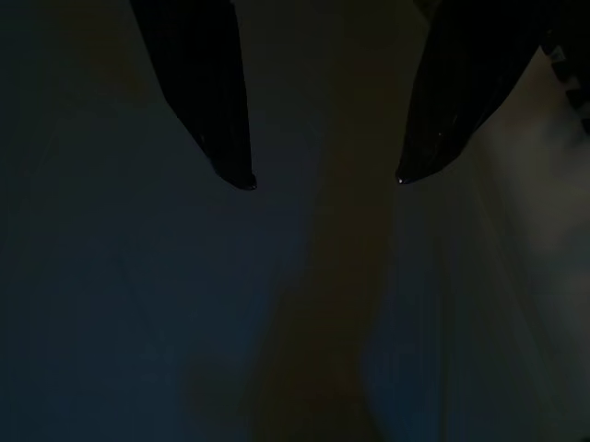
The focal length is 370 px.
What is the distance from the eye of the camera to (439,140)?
3.47 inches

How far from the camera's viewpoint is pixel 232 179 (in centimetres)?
10.1

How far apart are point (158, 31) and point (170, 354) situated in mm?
161

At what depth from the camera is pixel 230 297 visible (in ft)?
0.727

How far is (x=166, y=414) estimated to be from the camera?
175 millimetres

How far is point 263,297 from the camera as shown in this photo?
238 millimetres

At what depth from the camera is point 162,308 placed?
0.191 m

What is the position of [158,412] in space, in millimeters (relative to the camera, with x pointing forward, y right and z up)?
(173, -66, -89)

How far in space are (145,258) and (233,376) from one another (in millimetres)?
83

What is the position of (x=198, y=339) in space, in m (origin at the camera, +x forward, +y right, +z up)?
(0.199, -0.053, -0.061)

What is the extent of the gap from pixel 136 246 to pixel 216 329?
0.064m

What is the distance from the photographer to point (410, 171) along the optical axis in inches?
4.03

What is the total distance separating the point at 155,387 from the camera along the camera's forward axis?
0.176 meters

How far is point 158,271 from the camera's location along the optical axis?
0.195 meters

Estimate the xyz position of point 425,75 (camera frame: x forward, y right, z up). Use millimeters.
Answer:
(85, 30, 36)
